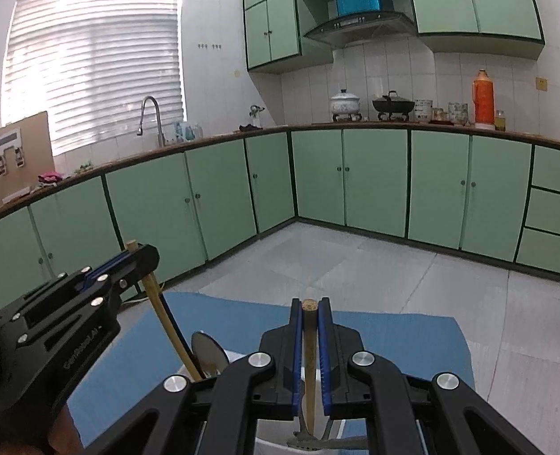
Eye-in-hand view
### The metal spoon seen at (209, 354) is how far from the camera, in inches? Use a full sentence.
The estimated depth of the metal spoon seen at (209, 354) from the camera is 8.8 in.

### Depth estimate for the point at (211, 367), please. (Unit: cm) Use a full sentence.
The depth of the point at (211, 367) is 22.5 cm.

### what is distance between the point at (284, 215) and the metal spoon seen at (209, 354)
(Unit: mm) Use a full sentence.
The point at (284, 215) and the metal spoon seen at (209, 354) sit about 1984 mm from each other.

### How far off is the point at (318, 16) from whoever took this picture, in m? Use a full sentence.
The point at (318, 16) lies at roughly 1.834 m from the camera.

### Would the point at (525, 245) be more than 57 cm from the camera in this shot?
yep

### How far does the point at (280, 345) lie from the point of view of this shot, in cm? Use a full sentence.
In camera coordinates, the point at (280, 345) has a depth of 8.9 cm.

